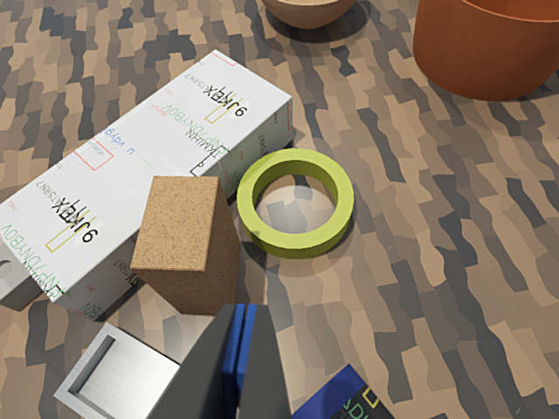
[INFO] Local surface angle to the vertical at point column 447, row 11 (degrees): 1
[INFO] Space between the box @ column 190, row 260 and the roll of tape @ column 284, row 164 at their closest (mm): 10
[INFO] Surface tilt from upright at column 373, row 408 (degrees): 45
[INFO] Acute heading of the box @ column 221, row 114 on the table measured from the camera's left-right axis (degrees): 48
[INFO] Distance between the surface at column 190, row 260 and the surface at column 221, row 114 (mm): 164
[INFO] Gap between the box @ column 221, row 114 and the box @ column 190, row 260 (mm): 10
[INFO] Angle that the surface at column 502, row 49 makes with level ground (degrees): 88
